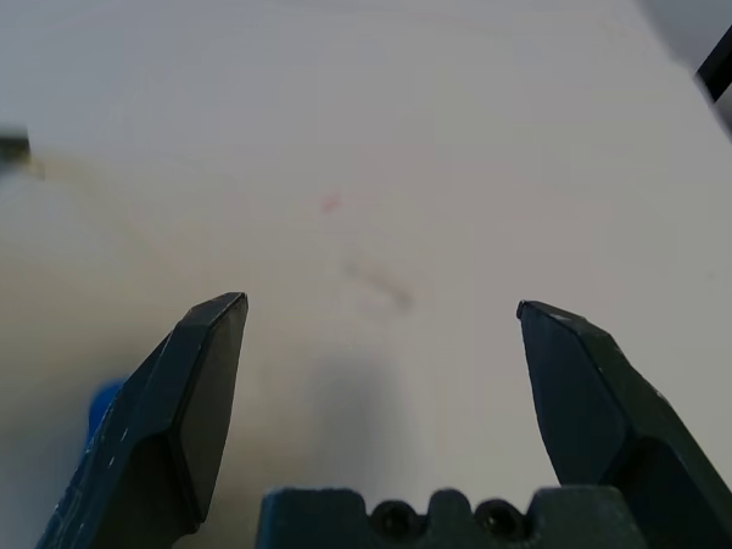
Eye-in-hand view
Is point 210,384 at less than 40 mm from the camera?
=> no
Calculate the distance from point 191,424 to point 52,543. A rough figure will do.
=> ~27 mm
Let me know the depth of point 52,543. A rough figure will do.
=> ~58 mm
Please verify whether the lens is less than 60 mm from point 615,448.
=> no
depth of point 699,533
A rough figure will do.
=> ~68 mm
